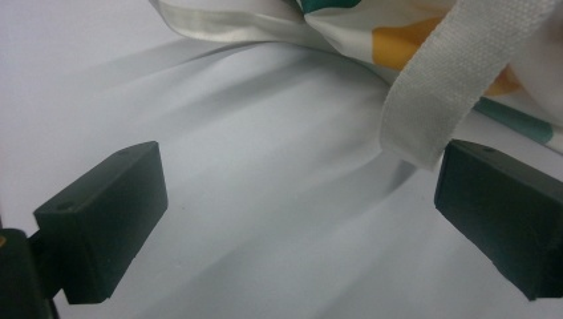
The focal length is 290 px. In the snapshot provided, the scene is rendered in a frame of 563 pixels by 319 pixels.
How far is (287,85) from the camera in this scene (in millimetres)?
193

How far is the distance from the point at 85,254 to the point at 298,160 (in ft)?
0.349

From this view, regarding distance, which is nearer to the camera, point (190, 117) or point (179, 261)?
point (179, 261)

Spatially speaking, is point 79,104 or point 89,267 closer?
point 89,267

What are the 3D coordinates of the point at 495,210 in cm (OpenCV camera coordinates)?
(5.7, 1.3, 7.5)

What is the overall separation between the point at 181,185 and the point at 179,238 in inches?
1.08

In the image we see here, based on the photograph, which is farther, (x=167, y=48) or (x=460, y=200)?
(x=167, y=48)

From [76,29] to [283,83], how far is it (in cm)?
17.1

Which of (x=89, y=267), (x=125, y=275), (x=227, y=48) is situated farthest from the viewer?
(x=227, y=48)

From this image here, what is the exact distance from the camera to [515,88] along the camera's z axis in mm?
155

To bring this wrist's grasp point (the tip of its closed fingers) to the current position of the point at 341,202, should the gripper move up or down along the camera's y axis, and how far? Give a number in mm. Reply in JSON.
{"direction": "down", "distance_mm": 25}

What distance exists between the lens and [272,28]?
20.8cm

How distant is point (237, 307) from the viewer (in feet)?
0.349

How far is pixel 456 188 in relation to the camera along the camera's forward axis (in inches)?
3.47

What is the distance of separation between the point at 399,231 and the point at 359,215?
0.73 inches

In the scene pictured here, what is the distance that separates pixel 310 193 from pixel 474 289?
0.078 m

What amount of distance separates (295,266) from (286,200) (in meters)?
0.031

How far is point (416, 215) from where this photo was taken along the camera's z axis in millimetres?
135

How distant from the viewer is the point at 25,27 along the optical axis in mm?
219

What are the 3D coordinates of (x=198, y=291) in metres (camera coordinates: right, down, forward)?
(-0.031, 0.050, 0.109)

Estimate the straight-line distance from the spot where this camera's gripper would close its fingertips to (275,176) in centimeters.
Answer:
4.0

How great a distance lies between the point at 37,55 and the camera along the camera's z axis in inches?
7.80

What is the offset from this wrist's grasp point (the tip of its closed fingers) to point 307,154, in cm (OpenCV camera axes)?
(0.9, 0.2, 4.7)

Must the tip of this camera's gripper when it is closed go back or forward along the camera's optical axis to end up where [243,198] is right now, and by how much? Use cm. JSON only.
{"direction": "forward", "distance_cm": 2.8}

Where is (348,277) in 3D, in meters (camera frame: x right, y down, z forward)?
(0.027, 0.047, 0.116)

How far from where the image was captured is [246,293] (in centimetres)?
11.0

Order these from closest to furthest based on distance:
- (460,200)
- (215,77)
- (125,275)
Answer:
(460,200) → (125,275) → (215,77)
